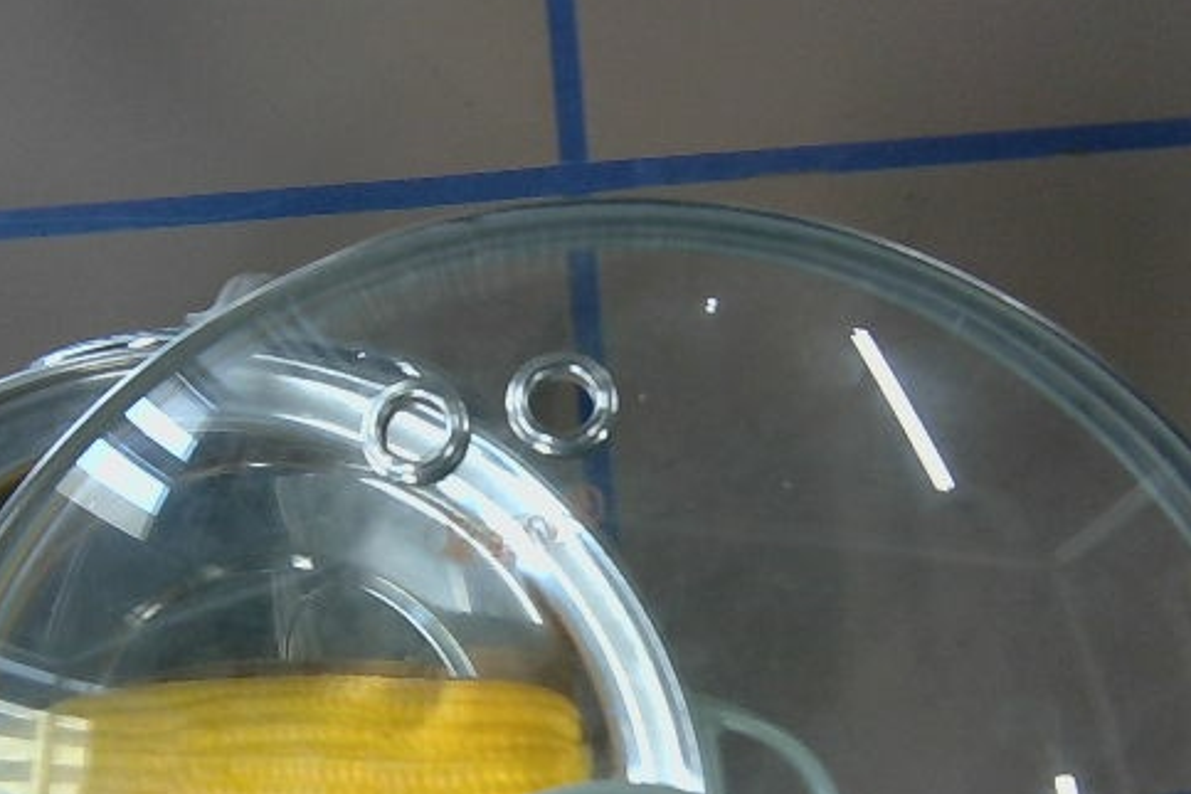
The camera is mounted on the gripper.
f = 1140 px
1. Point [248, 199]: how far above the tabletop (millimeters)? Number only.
0
